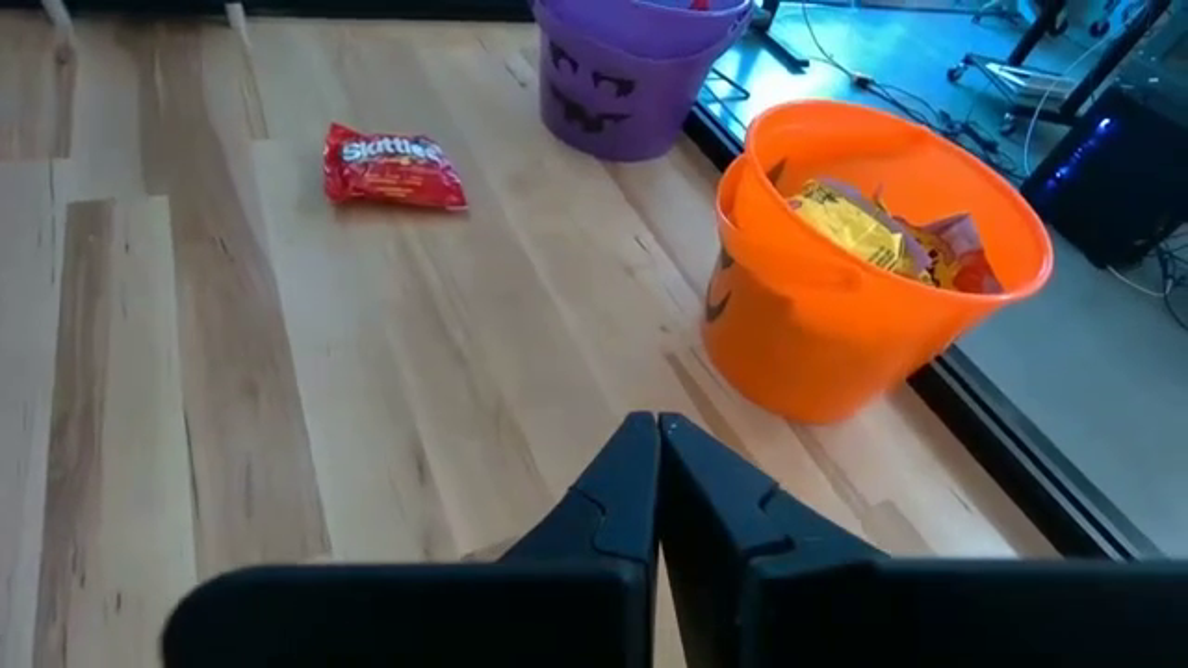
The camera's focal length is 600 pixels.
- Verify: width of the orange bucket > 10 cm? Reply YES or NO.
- YES
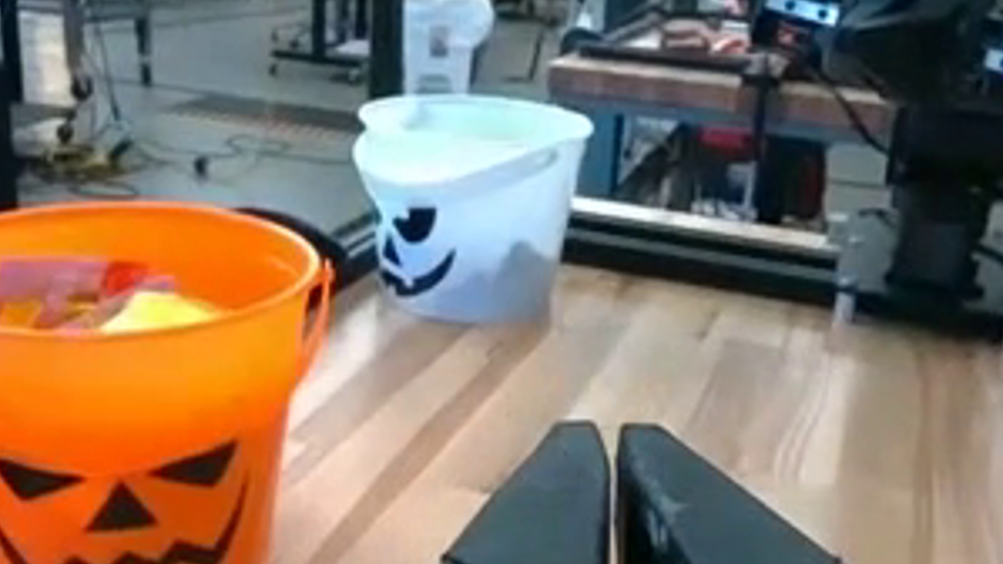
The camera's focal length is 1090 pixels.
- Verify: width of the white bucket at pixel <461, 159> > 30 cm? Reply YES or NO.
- NO
